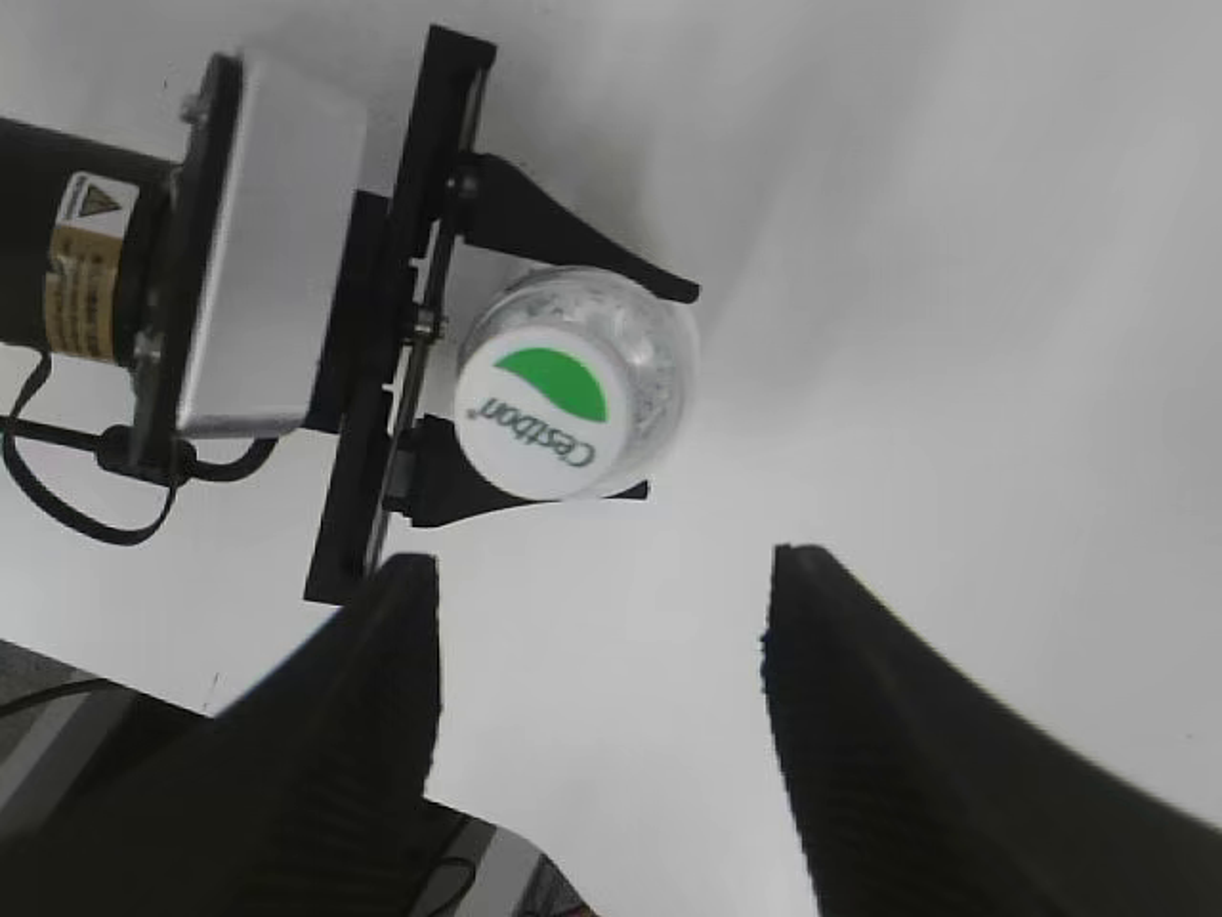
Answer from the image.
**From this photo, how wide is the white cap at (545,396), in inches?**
Approximately 1.2 in.

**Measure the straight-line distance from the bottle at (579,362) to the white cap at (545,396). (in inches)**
Approximately 0.3 in.

